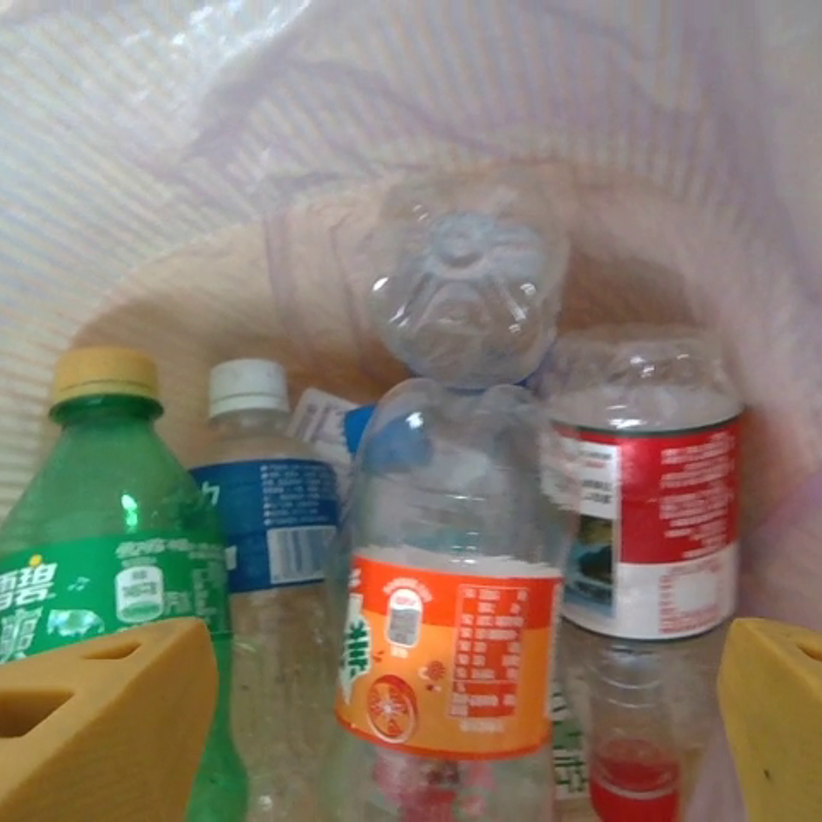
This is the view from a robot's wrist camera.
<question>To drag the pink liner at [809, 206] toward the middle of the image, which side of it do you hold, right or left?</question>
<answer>left</answer>
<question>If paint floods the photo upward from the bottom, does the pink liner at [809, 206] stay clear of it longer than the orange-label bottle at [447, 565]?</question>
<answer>yes</answer>
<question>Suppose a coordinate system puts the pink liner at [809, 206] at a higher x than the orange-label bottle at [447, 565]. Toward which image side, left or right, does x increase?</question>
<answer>right</answer>
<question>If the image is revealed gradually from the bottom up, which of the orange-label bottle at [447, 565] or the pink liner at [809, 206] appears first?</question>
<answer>the orange-label bottle</answer>
